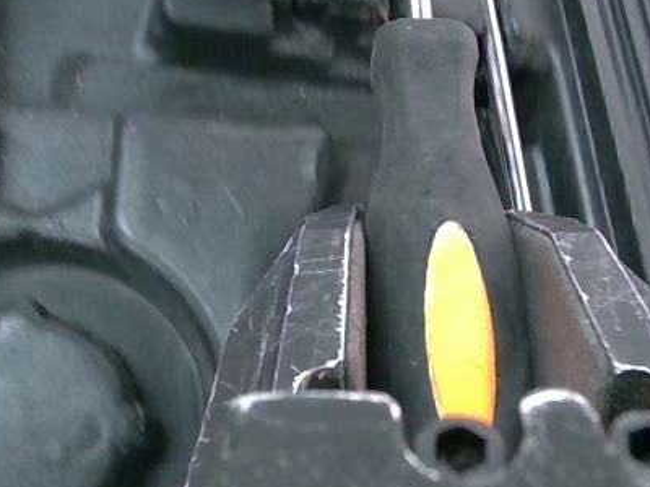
From the viewpoint of this photo, the spot at pixel x=202, y=52 is 11.8cm away.
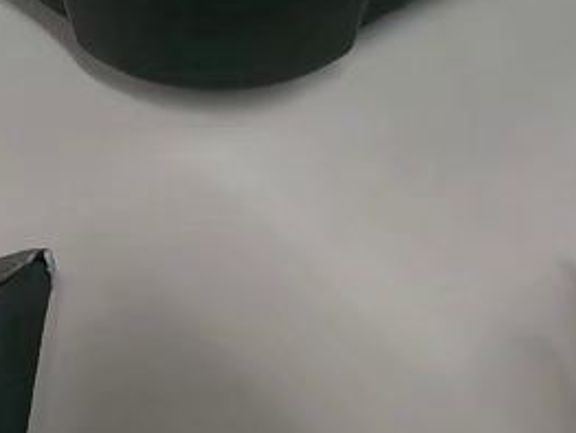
From the viewpoint of this photo, the spot at pixel x=9, y=141 is 12.1cm away.
